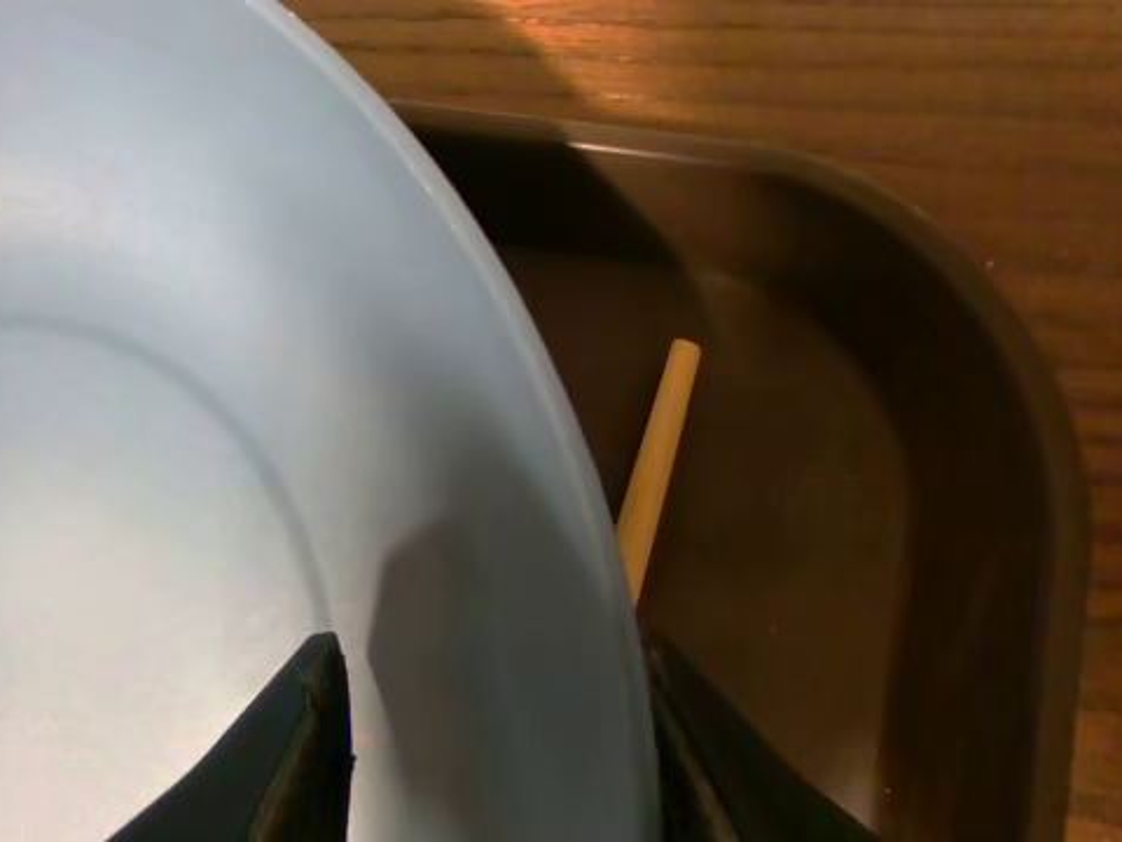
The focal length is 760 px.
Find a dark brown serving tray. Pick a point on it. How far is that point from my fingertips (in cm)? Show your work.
Where the fingertips would meet: pixel (498, 696), depth ≈ 9.5 cm
Dark brown serving tray: pixel (868, 576), depth ≈ 10.6 cm
Ahead = object depth − fingertip depth = 10.6 − 9.5 = 1.1 cm
Right of the fingertips ≈ 5.2 cm
Down from the fingertips ≈ -1.2 cm
Total distance = √(ahead² + right² + down²) = √(1.1² + 5.2² + (-1.2)²) = 5.4 cm
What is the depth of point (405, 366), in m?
0.094
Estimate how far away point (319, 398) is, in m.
0.106
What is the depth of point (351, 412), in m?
0.103
